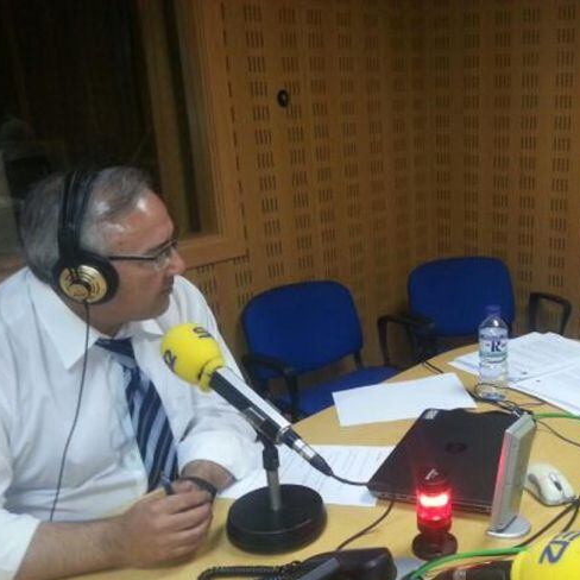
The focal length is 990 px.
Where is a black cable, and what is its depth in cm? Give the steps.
Pixel: (75, 409)
Opposite edges: (51, 518), (89, 307)
Span in pixels = √((89 − 51)² + (518 − 307)²) = 214 px
Real span ≈ 39.2 cm
Depth = focal length × real span / span in pixels = 990 × 39.2 / 214 = 181.3 cm
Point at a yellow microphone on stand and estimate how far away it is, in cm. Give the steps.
Pixel: (277, 499)
Opposite edges: (189, 323), (301, 547)
Span in pixels = √((301 − 189)² + (547 − 323)²) = 250 px
Real span ≈ 40.9 cm
Depth = focal length × real span / span in pixels = 990 × 40.9 / 250 = 162.0 cm
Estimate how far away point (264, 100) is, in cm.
300.1
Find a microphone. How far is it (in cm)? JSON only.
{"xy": [559, 577], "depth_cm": 118.1}
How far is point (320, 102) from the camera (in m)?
3.207
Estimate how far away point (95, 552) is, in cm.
157.8
